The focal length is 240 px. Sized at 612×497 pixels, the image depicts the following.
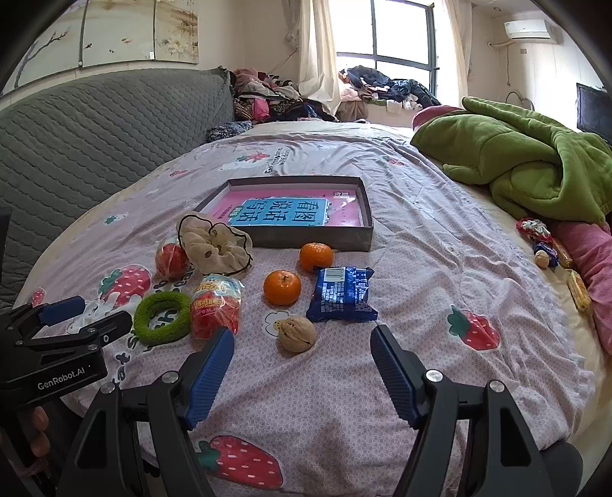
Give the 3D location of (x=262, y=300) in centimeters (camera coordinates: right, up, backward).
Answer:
(-4.5, -3.5, -24.8)

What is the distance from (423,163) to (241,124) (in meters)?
1.328

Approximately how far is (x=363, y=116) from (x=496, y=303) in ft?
9.359

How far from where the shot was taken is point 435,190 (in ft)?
1.597

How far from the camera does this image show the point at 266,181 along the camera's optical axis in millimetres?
501

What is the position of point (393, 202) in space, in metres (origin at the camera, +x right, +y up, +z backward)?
(0.182, 0.133, -0.440)

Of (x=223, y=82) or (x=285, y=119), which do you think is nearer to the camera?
(x=223, y=82)

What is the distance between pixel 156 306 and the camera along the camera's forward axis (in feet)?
0.775

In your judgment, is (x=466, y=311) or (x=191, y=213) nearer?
(x=466, y=311)

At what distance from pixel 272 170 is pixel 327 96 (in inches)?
84.57

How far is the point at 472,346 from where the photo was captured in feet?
0.601

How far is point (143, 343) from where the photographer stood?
0.204 meters

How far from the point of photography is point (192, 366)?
7.9 centimetres

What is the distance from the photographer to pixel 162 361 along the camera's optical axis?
0.609 ft

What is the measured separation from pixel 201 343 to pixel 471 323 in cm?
27.5

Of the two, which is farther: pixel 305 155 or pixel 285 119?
pixel 285 119

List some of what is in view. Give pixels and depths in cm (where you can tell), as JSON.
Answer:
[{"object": "bed", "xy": [420, 267], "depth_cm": 27.9}, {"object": "walnut", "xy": [297, 335], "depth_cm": 19.5}, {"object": "blue packet", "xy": [340, 294], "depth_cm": 22.5}, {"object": "green blanket", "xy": [528, 164]}]

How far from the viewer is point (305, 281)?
10.73 inches
